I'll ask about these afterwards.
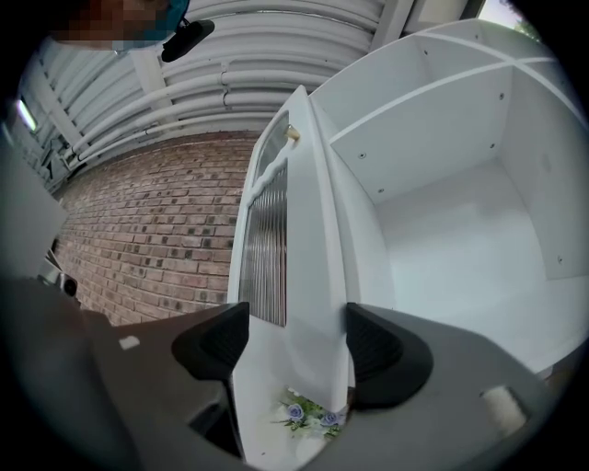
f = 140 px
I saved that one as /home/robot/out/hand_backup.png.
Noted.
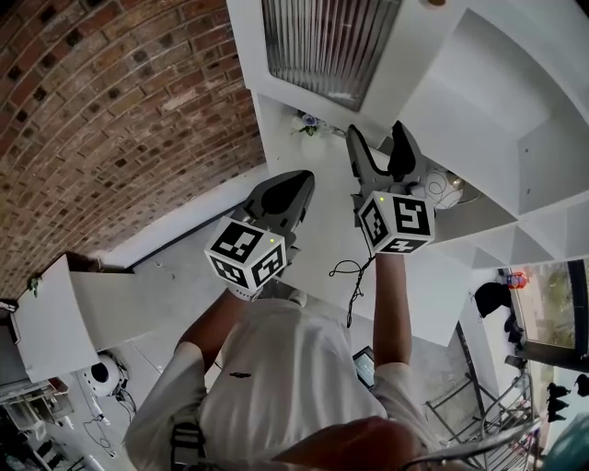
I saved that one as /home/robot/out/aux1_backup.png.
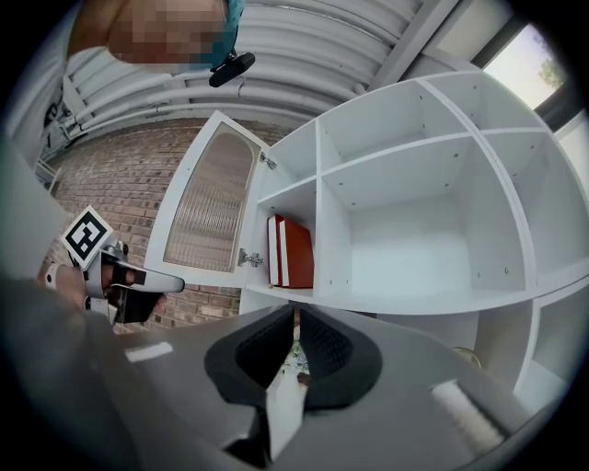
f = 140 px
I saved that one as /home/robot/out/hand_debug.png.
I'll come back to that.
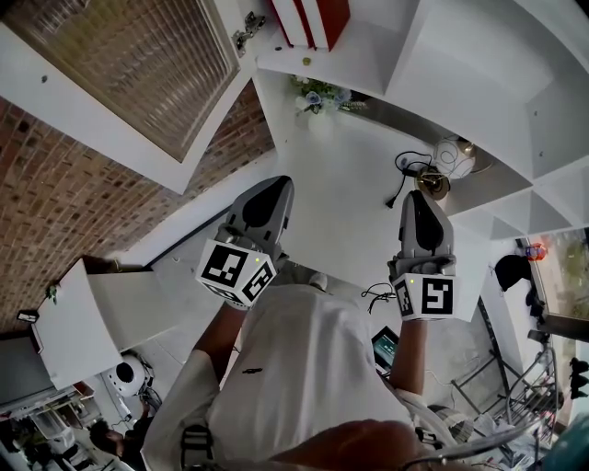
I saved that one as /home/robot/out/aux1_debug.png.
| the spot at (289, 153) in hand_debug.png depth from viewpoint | 0.641 meters |
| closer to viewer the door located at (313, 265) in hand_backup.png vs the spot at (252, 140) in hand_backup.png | The door located at (313, 265) in hand_backup.png |
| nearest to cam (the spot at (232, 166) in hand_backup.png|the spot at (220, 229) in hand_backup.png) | The spot at (220, 229) in hand_backup.png |
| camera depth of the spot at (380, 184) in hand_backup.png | 0.281 meters |
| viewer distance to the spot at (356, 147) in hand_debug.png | 0.555 meters |
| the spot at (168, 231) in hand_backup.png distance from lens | 0.575 meters |
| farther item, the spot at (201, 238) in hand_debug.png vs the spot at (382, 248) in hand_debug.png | The spot at (382, 248) in hand_debug.png |
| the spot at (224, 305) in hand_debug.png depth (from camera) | 0.612 meters |
